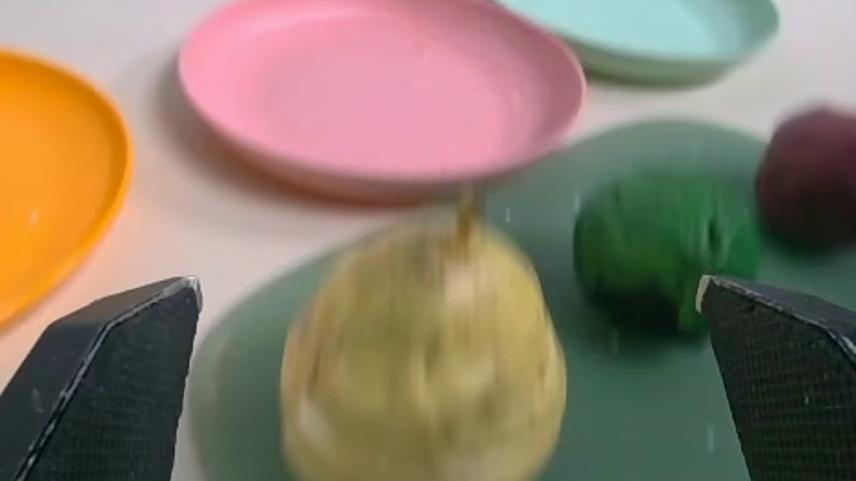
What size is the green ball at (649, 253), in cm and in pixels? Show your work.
Actual size ≈ 5.7 cm
Opposite edges: (574, 253), (760, 253)
Size in the image = 760 - 574 = 186 px
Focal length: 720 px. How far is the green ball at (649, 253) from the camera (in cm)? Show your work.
Distance from the camera = focal length · actual size / size in the image = 720 · 5.7 / 186 = 22.1 cm
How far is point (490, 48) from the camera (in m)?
0.398
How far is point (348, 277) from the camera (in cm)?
16.6
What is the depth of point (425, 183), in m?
0.290
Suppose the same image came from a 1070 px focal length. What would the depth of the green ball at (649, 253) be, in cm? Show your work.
Distance from the camera = focal length · actual size / size in the image = 1070 · 5.7 / 186 = 32.8 cm
